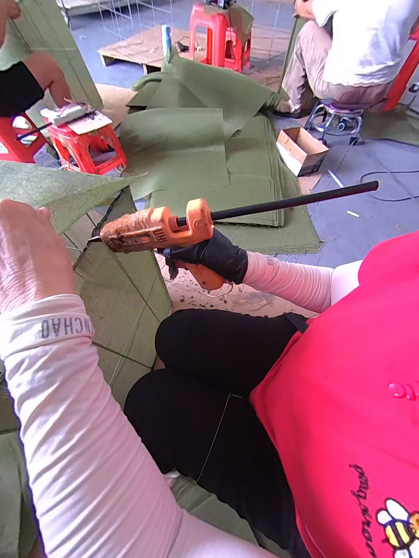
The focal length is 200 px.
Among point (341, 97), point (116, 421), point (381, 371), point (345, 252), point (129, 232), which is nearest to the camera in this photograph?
point (116, 421)

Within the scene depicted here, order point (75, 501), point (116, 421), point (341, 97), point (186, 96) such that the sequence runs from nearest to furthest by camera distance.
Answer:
point (75, 501) < point (116, 421) < point (341, 97) < point (186, 96)

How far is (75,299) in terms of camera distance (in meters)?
0.170

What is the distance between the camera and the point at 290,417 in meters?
0.265

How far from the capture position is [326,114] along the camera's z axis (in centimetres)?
149.2

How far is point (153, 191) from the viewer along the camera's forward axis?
1.099m

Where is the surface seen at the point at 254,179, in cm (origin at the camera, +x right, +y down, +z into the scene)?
(25.2, -56.2, 115.2)

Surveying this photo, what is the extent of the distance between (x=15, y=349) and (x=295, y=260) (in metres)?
1.016

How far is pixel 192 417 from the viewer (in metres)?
0.345

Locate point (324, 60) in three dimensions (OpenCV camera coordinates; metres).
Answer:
(0.687, -1.302, 1.215)

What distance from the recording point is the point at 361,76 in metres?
1.124

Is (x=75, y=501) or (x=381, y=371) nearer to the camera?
(x=75, y=501)

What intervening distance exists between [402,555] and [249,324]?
1.107ft

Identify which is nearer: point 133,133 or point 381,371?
point 381,371

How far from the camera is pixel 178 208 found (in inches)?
43.62

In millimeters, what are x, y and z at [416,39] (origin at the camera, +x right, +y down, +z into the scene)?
(1409, -1633, 1389)

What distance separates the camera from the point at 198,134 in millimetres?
1227

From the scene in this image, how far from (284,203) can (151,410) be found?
14.41 inches

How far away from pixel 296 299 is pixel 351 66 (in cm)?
149.8

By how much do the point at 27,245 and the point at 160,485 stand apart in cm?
22.2

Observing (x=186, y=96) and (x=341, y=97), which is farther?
(x=186, y=96)

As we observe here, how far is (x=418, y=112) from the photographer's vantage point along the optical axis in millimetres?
1700

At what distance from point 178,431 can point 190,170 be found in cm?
114.3
